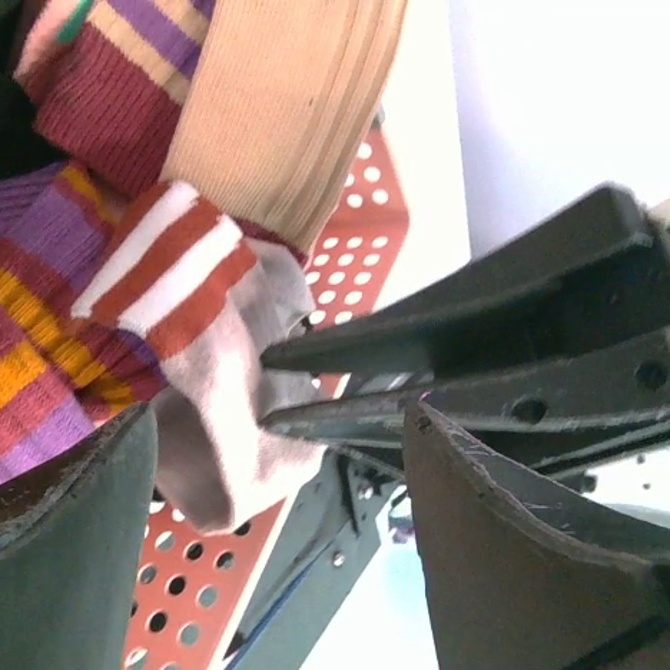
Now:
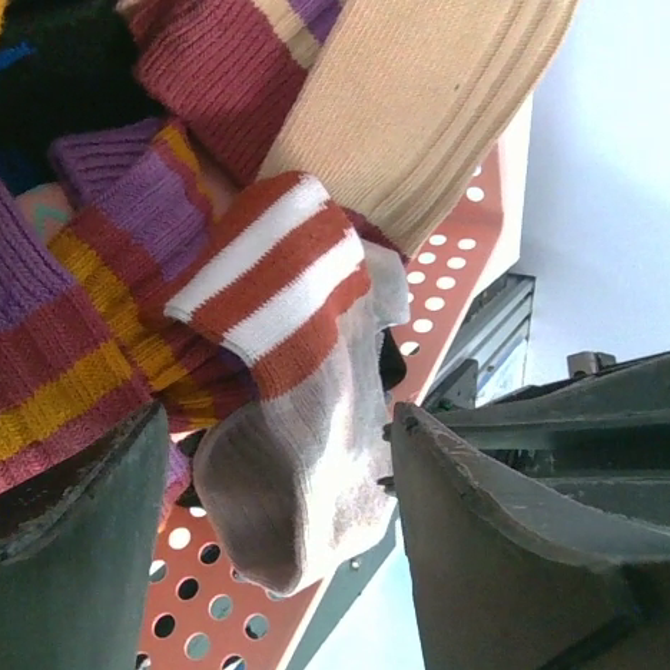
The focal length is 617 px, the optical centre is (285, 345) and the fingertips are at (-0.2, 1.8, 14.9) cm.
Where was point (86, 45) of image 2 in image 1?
out of view
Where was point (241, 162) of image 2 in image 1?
[140, 191]
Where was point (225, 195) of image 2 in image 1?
[120, 215]
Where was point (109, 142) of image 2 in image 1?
[18, 186]
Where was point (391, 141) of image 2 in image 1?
[264, 154]
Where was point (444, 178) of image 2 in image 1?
[321, 181]
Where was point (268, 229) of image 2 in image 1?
[149, 229]
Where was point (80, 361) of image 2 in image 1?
[0, 361]
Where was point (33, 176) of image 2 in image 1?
out of view
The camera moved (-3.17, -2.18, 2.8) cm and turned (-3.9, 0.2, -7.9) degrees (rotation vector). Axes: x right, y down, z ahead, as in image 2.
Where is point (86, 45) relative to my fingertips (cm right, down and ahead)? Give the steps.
In image 1: out of view, so can't triangulate
Depth ≈ 16.3 cm
Right of the camera = (x - centre x) · depth / focal length = (86 - 285) · 16.3 / 617 = -5.3 cm
Down from the camera = (y - centre y) · depth / focal length = (45 - 345) · 16.3 / 617 = -7.9 cm
Offset = (right, down, depth) - fingertips = (-5.3, -7.9, 16.3) - (-0.2, 1.8, 14.9) = (-5.1, -9.7, 1.4) cm
Is that point where the fingertips would close? no
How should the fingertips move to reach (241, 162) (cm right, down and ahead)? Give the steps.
In image 1: (140, 191)
Lens distortion: small
Without the rotation = (140, 191) rotated by (3.9, -0.2, 7.9) degrees = (161, 126)
Disparity in x = 161 - 241 = -80 px
Pixels from centre = 161 - 285 = -124 px
Depth = (focal length · move right - pixels from centre · move ahead) / disparity = (617 · (-3.17) - (-124) · 2.8) / (-80) = (-1955.89 - (-347.2)) / (-80) = -1608.69 / (-80) = 20.1 cm
Right of the camera = (x - centre x) · depth / focal length = (241 - 285) · 20.1 / 617 = -1.4 cm
Down from the camera = (y - centre y) · depth / focal length = (162 - 345) · 20.1 / 617 = -6.0 cm
Offset = (right, down, depth) - fingertips = (-1.4, -6.0, 20.1) - (-0.2, 1.8, 14.9) = (-1.2, -7.8, 5.2) cm
Is that point where the fingertips would close? no
